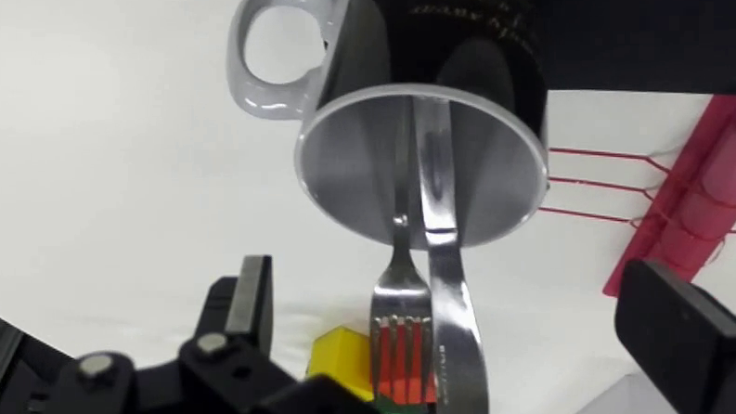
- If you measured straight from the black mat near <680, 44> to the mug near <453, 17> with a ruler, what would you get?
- Best guess: 13.2 cm.
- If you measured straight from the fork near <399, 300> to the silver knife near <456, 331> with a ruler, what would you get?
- Best guess: 2.6 cm.
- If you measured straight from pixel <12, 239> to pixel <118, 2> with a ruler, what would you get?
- Best guess: 29.9 cm.
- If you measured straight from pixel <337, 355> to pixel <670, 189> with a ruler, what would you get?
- Best guess: 30.3 cm.
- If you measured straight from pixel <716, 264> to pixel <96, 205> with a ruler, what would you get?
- Best guess: 42.3 cm.
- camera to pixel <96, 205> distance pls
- About 45.5 cm.
